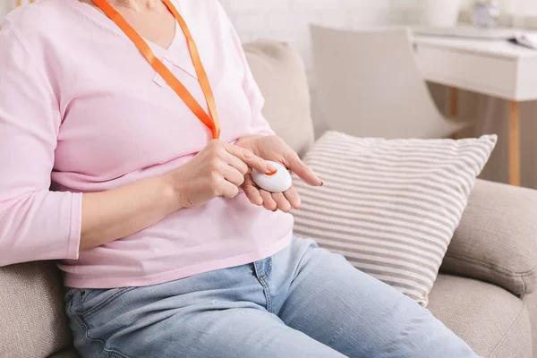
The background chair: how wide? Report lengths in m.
0.39 m.
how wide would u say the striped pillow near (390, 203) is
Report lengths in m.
0.38 m.
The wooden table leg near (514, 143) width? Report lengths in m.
0.03 m.
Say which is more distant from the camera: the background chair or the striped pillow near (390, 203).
The background chair.
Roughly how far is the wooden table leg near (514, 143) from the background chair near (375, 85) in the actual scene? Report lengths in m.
0.50 m.
